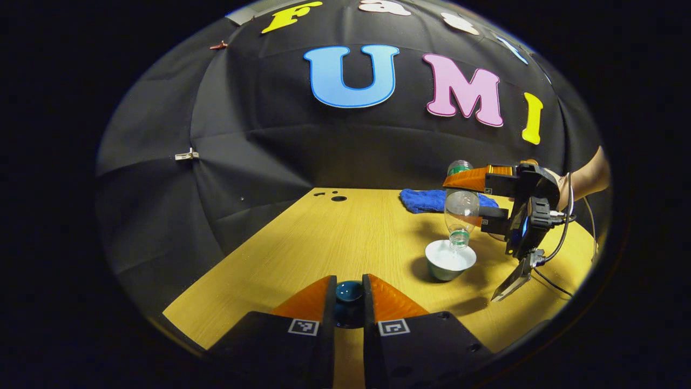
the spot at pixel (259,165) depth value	62.1 cm
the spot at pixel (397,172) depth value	61.6 cm
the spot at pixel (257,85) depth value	46.7 cm
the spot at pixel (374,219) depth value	44.5 cm
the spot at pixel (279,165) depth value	65.2 cm
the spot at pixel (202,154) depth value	47.0 cm
